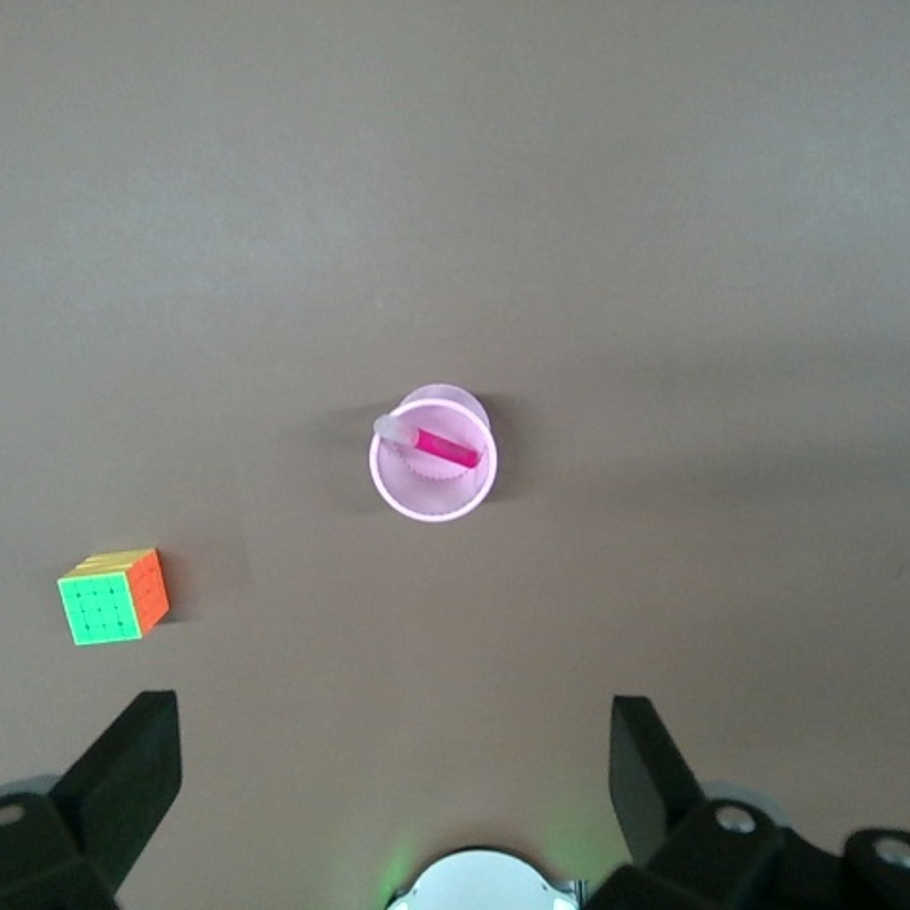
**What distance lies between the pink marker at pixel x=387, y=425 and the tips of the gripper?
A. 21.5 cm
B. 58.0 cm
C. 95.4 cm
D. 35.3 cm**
D

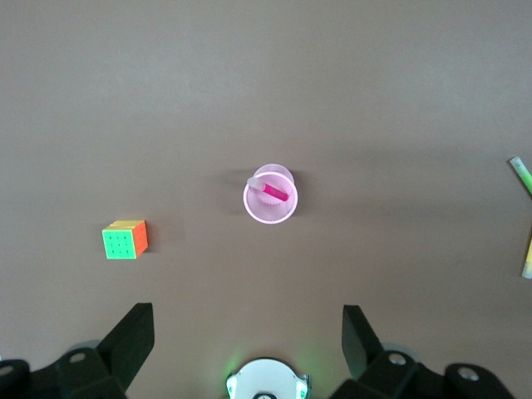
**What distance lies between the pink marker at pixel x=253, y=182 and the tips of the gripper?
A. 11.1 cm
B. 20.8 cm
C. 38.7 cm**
C

